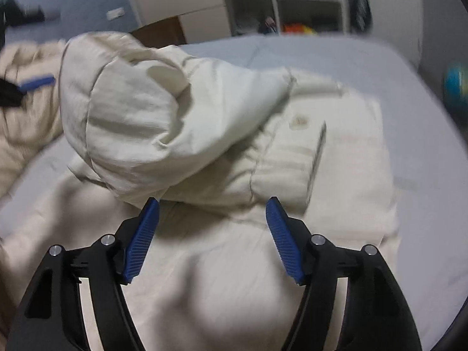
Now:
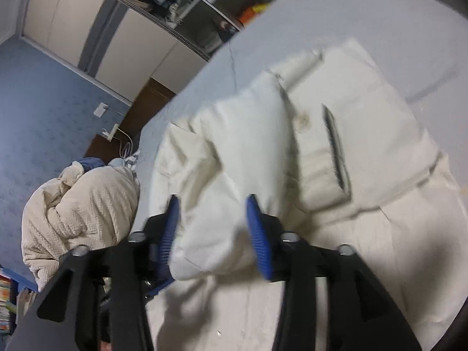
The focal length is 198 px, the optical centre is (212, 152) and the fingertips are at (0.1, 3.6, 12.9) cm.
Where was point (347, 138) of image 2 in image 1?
[327, 162]
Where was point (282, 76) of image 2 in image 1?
[297, 82]
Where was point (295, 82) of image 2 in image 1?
[304, 94]
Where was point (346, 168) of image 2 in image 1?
[313, 183]
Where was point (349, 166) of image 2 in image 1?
[315, 185]
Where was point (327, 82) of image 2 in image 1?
[334, 111]
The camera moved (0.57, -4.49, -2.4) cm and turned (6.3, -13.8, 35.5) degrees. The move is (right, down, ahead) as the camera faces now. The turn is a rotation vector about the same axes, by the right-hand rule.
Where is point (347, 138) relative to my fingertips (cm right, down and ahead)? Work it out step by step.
Same point in image 1: (327, 162)
Lens distortion: too large to triangulate
Depth by eye ≈ 18.8 cm
Right of the camera ≈ 15.4 cm
Down from the camera ≈ -1.7 cm
Offset = (right, down, depth) - fingertips = (15.4, -1.7, 18.8) - (0.1, 3.6, 12.9) = (15.3, -5.3, 5.9) cm
Would the fingertips close on that exact spot? no
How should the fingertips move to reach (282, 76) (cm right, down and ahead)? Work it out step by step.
Same point in image 1: (297, 82)
Lens distortion: too large to triangulate
Depth by eye ≈ 28.8 cm
Right of the camera ≈ 11.2 cm
Down from the camera ≈ -12.3 cm
Offset = (right, down, depth) - fingertips = (11.2, -12.3, 28.8) - (0.1, 3.6, 12.9) = (11.1, -15.9, 15.9) cm
Would the fingertips close on that exact spot? no
